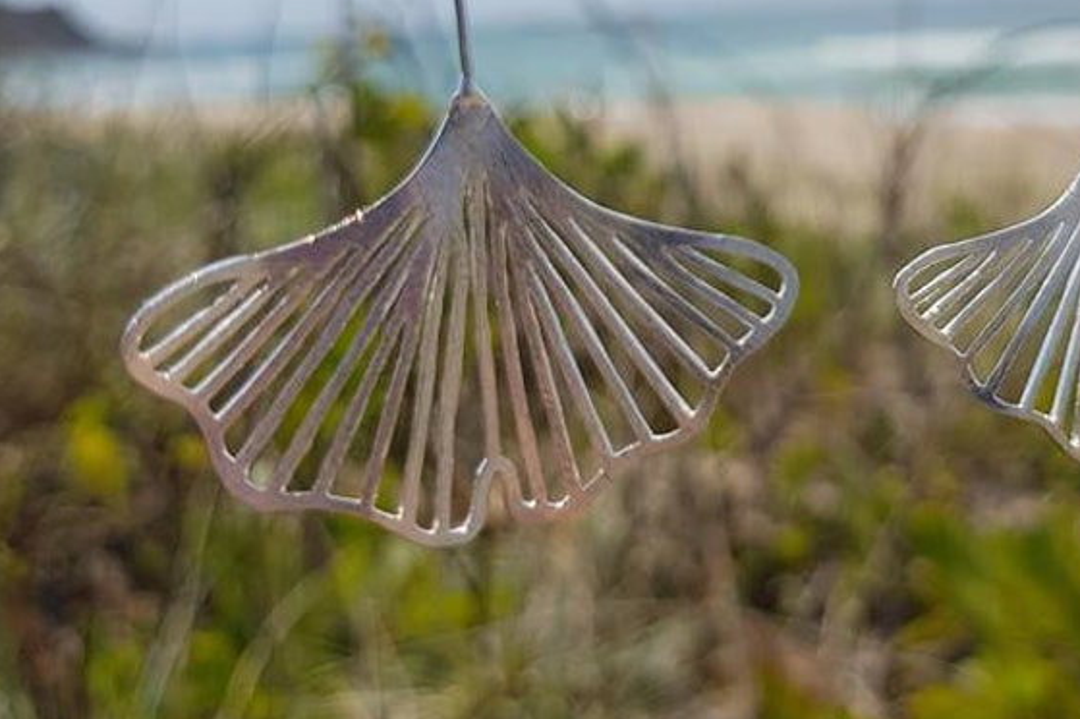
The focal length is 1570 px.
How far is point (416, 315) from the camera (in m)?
0.10
